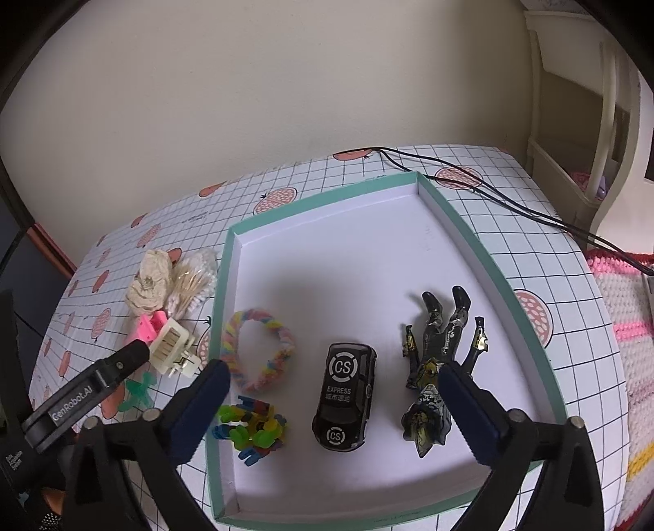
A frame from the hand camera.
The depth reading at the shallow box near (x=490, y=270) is 16 centimeters.
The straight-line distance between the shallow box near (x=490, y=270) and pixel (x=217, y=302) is 23 centimeters.
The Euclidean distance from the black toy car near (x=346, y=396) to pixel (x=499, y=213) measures 25 centimeters.
